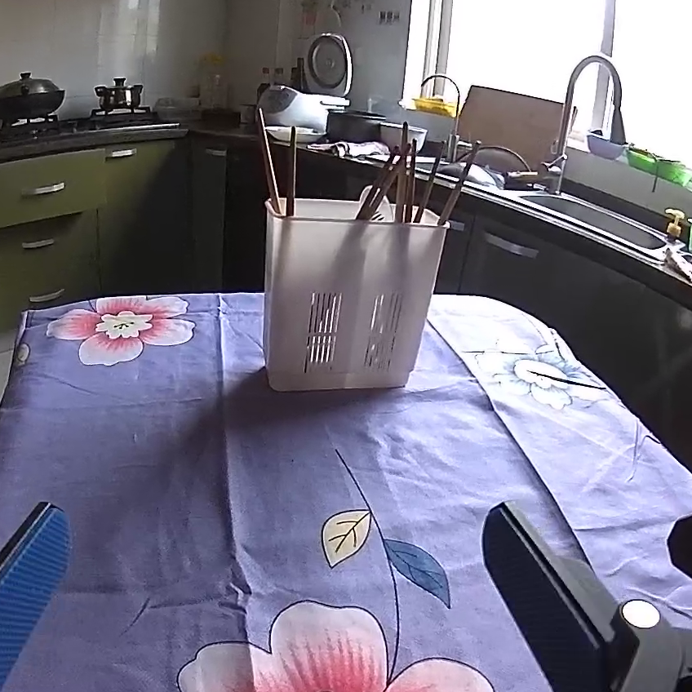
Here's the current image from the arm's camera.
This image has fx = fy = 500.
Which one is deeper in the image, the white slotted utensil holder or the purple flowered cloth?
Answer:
the white slotted utensil holder
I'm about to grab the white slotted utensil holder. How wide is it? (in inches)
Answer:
5.6 in
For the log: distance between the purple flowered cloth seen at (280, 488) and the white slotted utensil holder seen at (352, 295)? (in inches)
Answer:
6.4 in
